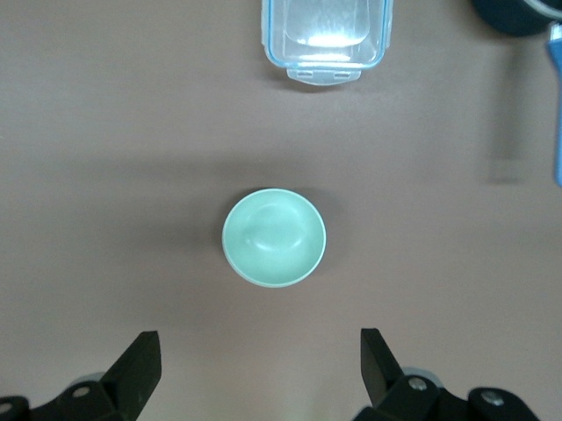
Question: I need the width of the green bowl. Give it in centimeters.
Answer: 13.9 centimetres

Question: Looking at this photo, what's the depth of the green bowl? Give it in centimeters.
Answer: 48.0 centimetres

